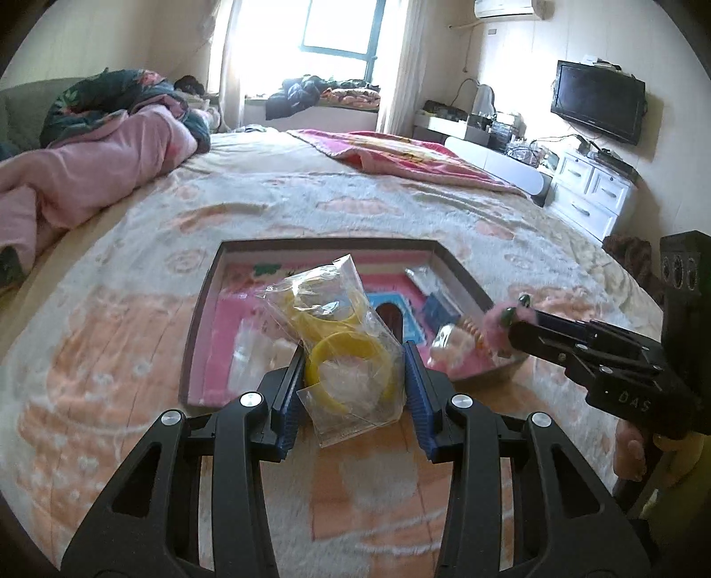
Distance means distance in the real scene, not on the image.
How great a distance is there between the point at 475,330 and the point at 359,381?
0.700 ft

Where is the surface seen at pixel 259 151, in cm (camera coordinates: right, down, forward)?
(-36.6, -50.5, 92.1)

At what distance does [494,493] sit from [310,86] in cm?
300.0

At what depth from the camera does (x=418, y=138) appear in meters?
2.665

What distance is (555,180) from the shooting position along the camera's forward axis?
133.8 centimetres

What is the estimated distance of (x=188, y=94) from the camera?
1.569 metres

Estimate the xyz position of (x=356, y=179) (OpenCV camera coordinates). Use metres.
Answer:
(0.004, -0.272, 0.686)

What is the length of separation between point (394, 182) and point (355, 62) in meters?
3.070

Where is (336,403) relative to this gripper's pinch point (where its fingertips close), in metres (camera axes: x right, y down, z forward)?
(-0.007, 0.009, -0.037)

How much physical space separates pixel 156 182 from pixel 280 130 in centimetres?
215.2

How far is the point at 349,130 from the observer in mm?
2545

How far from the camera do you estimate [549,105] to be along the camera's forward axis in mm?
1404

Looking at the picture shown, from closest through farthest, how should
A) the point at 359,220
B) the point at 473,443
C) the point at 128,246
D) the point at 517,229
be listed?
the point at 473,443
the point at 128,246
the point at 359,220
the point at 517,229

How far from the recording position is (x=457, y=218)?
597 mm

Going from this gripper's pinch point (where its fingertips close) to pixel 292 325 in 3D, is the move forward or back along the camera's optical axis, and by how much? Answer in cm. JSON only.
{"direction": "back", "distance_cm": 1.9}

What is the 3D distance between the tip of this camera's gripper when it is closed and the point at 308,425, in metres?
0.097

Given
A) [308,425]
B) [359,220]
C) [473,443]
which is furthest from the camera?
[359,220]

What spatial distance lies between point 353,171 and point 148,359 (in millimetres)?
700

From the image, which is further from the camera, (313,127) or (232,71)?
(313,127)

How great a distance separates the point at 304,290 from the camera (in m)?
0.121

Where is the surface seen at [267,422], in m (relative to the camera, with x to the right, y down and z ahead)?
(-0.026, 0.041, 0.071)

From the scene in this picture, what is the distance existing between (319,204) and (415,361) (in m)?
0.483

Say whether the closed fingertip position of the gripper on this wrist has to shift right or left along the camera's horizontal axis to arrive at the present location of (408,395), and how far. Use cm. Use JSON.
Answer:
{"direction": "right", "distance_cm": 2.1}

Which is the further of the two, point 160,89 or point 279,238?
point 160,89

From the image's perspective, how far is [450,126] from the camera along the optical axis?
2148mm

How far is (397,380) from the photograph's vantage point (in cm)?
10.6

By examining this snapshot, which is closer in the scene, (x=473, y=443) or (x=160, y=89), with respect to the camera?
(x=473, y=443)
